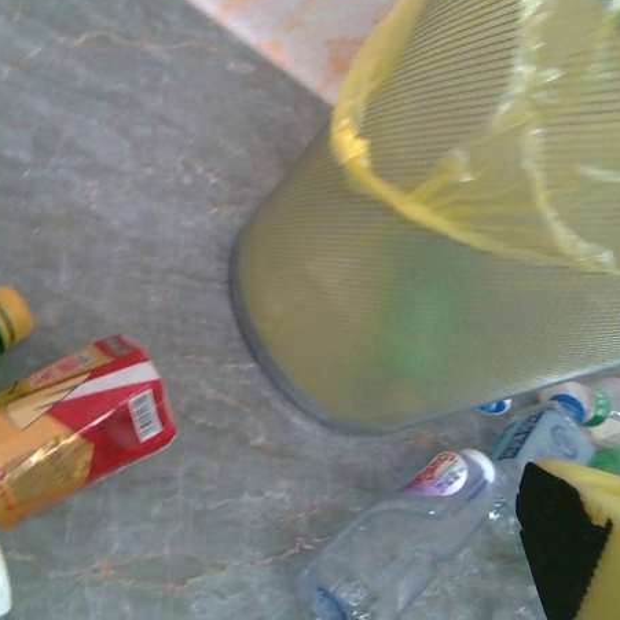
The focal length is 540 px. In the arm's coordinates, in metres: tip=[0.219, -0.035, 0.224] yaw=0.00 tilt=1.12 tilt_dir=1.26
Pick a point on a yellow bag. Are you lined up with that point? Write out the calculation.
Yellow bag: at (457, 277)
Going straight down, the gripper lands at: (8, 583)
Error right in the picture ≈ 0.141 m
Error up in the picture ≈ 0.122 m
Picture right, in the arm's axes = (cos(yaw), sin(yaw)) = (cos(0.00), sin(0.00)) = (1.000, 0.000)
Picture up, in the arm's axes = (-sin(yaw), cos(yaw)) = (0.000, 1.000)
Move = error right × picture right + error up × picture up = 0.141 × (1.000, 0.000) + 0.122 × (0.000, 1.000) = (0.141, 0.122) m
Goal = tip + move = (0.219, -0.035) + (0.141, 0.122) = (0.360, 0.087) m
Length of the move = √(0.141² + 0.122²) = 0.186 m
Lined up (within 0.02 m)? 0.186 ≥ 0.02, so no
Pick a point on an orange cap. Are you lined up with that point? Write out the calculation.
Orange cap: at (10, 315)
Going straight down, the gripper lands at: (8, 583)
Error right in the picture ≈ -0.033 m
Error up in the picture ≈ 0.113 m
Picture right, in the arm's axes = (cos(yaw), sin(yaw)) = (cos(0.00), sin(0.00)) = (1.000, 0.000)
Picture up, in the arm's axes = (-sin(yaw), cos(yaw)) = (0.000, 1.000)
Move = error right × picture right + error up × picture up = -0.033 × (1.000, 0.000) + 0.113 × (0.000, 1.000) = (-0.033, 0.113) m
Goal = tip + move = (0.219, -0.035) + (-0.033, 0.113) = (0.186, 0.078) m
Length of the move = √((-0.033)² + 0.113²) = 0.118 m
Lined up (within 0.02 m)? 0.118 ≥ 0.02, so no
